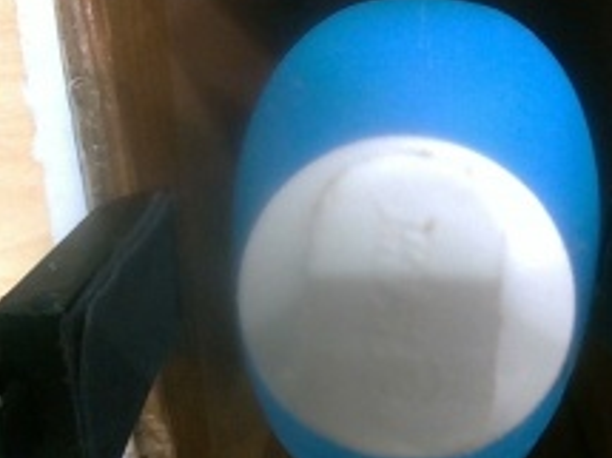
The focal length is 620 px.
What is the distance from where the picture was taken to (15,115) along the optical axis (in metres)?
0.288

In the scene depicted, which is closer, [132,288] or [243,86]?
[132,288]

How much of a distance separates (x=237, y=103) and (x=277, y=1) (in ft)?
0.169

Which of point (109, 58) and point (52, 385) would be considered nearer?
point (52, 385)

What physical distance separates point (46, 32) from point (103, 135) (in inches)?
8.06

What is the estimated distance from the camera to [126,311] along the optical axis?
0.075 metres

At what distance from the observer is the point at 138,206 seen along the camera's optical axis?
85 millimetres

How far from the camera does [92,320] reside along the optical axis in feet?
0.216

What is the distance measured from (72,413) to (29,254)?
0.854ft

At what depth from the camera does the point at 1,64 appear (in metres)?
0.284

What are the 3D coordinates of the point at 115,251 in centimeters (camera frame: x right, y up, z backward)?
(-2.3, -0.3, -7.4)

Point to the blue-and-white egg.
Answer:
(417, 251)

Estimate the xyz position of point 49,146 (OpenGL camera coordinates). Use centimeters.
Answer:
(-11.4, 3.7, -27.7)

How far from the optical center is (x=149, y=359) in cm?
8.3

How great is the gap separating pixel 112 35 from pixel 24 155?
22.4 centimetres

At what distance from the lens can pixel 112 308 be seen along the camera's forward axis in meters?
0.071

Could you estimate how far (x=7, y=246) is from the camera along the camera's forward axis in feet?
0.999
